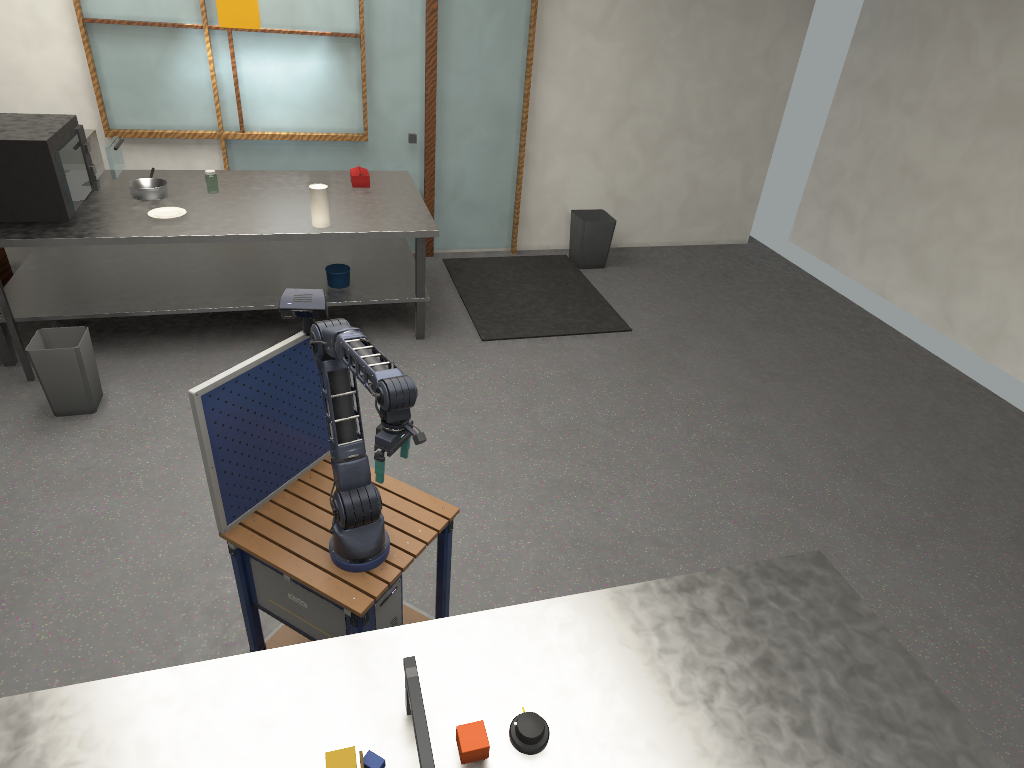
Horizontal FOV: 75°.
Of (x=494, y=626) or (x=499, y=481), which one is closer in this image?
(x=494, y=626)

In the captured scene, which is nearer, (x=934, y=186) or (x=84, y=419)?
(x=84, y=419)

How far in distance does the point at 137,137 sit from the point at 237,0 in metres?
2.872

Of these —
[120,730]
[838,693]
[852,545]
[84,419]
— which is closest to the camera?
[120,730]

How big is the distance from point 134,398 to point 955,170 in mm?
6748

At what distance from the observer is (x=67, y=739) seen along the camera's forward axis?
63.62 inches

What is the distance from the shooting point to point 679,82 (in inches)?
255.02

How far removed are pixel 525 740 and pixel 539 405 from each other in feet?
9.901

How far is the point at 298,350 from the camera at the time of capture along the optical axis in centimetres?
231.4

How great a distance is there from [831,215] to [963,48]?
1915 millimetres

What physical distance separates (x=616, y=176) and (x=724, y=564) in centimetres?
452.7

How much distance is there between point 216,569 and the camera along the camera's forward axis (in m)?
3.198

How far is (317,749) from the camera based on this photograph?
164.3 centimetres

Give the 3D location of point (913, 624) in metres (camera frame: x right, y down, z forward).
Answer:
(1.951, 1.168, 3.253)

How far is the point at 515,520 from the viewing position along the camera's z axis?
11.927 feet

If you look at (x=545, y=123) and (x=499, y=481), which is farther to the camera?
(x=545, y=123)

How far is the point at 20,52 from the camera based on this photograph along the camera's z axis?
4980mm

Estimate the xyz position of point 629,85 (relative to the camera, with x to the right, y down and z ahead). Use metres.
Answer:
(1.116, -2.835, 6.360)

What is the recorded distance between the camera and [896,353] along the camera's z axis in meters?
5.677

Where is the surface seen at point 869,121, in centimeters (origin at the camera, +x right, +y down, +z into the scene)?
(355.6, -261.1, 665.9)

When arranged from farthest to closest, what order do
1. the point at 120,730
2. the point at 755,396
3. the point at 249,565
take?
the point at 755,396 → the point at 249,565 → the point at 120,730

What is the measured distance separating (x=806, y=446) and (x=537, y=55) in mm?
4077

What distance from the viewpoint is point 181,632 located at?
9.508 feet
